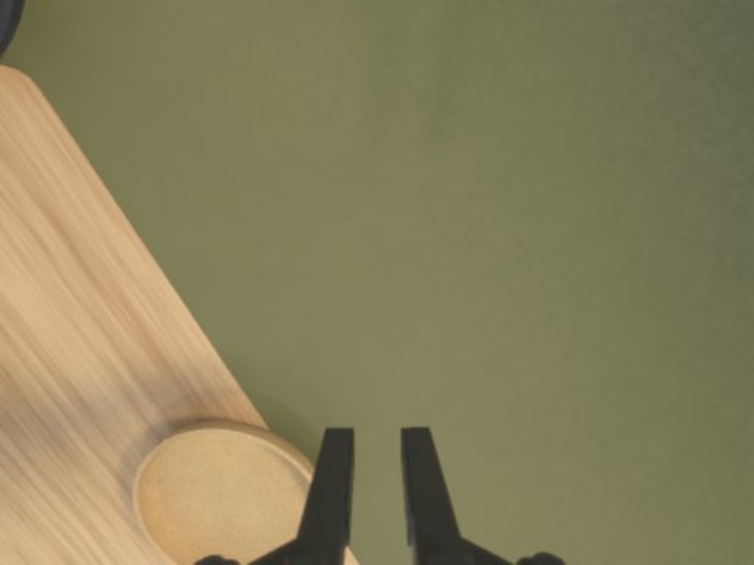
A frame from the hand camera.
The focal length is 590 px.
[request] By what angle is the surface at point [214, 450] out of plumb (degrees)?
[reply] 90 deg
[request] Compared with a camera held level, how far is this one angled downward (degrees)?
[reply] 68 deg
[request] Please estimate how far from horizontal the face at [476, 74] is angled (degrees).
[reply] 0 deg
